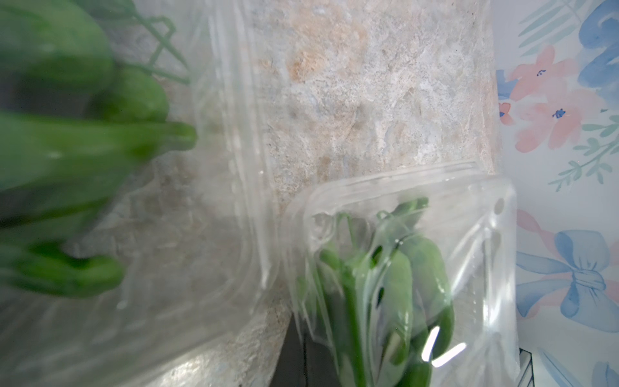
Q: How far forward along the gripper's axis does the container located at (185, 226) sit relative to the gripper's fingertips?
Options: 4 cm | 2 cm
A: 2 cm
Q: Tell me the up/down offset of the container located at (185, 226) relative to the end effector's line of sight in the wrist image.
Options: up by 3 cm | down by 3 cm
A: up by 3 cm
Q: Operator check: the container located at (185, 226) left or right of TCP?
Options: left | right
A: left
